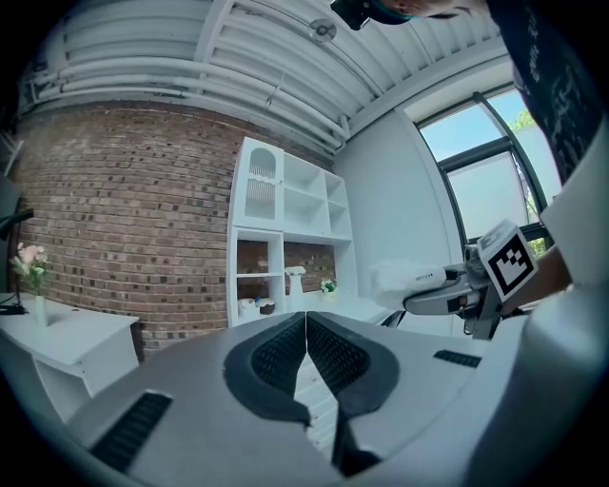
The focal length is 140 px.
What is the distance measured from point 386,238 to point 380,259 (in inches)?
8.05

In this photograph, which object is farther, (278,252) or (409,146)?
(409,146)

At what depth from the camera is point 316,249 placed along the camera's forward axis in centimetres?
139.1

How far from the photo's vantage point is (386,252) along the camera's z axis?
1207 millimetres

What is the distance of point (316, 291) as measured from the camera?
1.20 metres

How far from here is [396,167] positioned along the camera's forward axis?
115.9 cm

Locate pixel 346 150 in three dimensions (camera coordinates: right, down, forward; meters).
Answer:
(0.549, -1.195, 1.631)

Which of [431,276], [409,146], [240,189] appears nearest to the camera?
[431,276]

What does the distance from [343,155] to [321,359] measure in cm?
208.2

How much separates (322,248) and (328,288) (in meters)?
0.47

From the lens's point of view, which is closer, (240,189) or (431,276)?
(431,276)

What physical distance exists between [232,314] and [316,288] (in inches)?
33.16

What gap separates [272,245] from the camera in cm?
93.7

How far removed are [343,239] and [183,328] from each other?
4.342ft

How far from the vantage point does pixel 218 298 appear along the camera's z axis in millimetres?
827

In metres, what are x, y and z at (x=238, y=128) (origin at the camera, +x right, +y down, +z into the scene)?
(-0.634, -1.101, 1.095)

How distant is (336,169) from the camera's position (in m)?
1.77

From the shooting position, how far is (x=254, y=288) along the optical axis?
98.0 cm

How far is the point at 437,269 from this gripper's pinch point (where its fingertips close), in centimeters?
18.9

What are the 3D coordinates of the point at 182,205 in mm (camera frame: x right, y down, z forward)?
(-816, -248, 775)

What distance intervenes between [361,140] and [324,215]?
1.21 meters

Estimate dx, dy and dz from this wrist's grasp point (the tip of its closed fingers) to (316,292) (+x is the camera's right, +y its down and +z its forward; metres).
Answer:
(0.095, 0.373, 1.080)

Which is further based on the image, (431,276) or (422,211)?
(422,211)

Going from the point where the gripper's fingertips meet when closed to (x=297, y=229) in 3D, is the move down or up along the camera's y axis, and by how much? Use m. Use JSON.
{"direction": "up", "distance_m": 0.140}

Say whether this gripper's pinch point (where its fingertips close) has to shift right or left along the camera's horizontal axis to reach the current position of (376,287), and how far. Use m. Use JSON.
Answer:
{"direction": "right", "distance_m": 0.103}

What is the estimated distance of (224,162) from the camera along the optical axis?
98.7 cm

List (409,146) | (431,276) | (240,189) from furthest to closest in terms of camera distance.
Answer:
(409,146) → (240,189) → (431,276)
